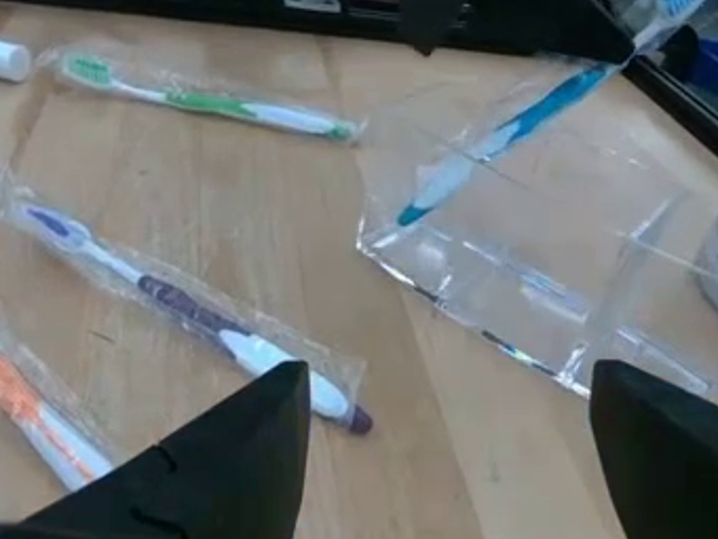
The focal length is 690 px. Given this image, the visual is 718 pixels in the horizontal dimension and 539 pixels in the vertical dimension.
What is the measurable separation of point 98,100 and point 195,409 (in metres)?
0.261

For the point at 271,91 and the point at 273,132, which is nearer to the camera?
the point at 273,132

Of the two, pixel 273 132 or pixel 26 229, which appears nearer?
pixel 26 229

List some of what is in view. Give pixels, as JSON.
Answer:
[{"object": "small clear holder", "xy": [537, 288]}, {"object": "clear wrapper", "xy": [552, 98]}]

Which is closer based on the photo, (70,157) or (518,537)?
(518,537)

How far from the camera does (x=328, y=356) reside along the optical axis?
0.287 meters

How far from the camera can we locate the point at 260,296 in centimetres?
31.2

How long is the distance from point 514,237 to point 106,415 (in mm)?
237

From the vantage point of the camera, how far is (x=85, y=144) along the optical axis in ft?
1.279

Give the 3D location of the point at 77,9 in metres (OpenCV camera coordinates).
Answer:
(-0.224, -0.207, 0.550)

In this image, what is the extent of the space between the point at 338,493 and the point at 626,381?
0.161 meters

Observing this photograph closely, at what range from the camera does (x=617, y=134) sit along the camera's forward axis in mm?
535

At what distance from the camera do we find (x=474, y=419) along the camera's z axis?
0.272 metres

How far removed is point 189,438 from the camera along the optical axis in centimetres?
7.7

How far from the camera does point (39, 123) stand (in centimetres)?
40.1

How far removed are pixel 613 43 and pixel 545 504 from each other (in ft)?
0.649

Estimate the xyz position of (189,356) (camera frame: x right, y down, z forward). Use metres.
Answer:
(-0.067, 0.035, 0.275)

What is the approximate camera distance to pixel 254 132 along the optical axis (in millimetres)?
435
